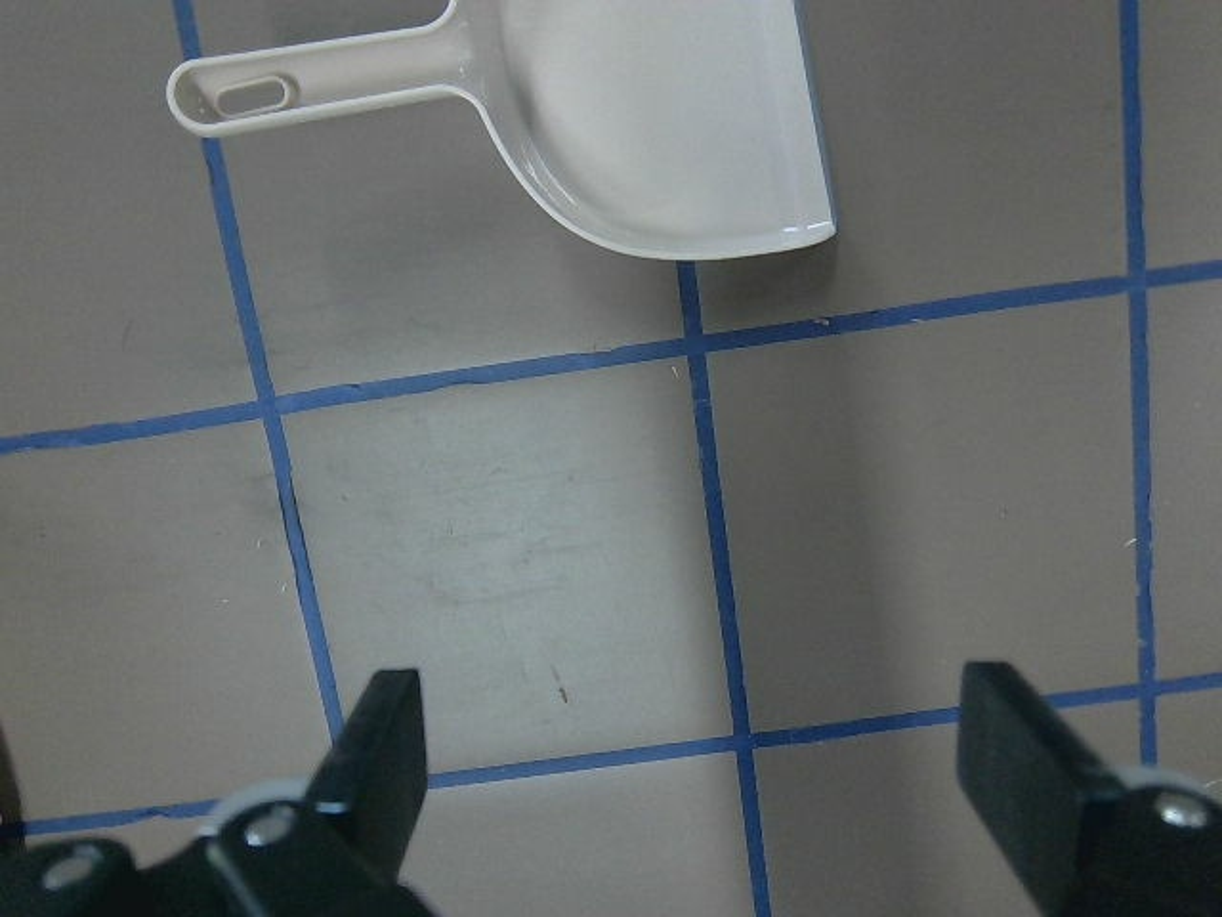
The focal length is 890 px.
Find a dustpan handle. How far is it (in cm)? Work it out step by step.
Location: (235, 94)
Edges: (172, 112), (469, 43)
Size in the image = sqrt((469 - 172)**2 + (112 - 43)**2) = 305 px
Real size ~ 13.2 cm
Distance from the camera = focal length * real size / size in the image = 890 * 13.2 / 305 = 38.5 cm
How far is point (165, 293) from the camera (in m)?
0.482
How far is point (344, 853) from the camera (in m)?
0.093
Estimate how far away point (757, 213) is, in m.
0.467
